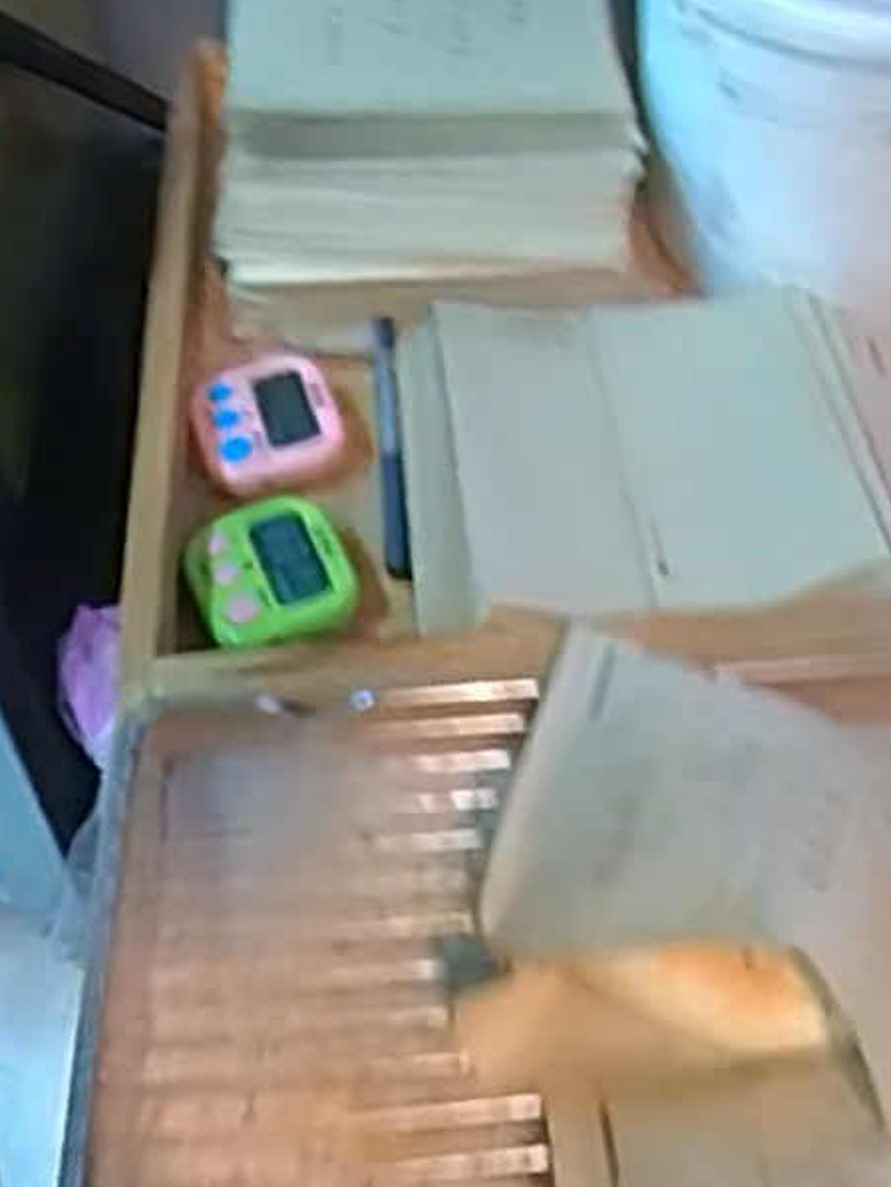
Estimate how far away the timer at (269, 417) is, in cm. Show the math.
Edges: (198, 450), (339, 404)
Actual span: about 6.3 cm
Span in pixels = sqrt((339 - 198)^2 + (450 - 404)^2) = 148 px
Focal length: about 1560 px
Distance = focal length * actual span / span in pixels = 1560 * 6.3 / 148 = 66.4 cm
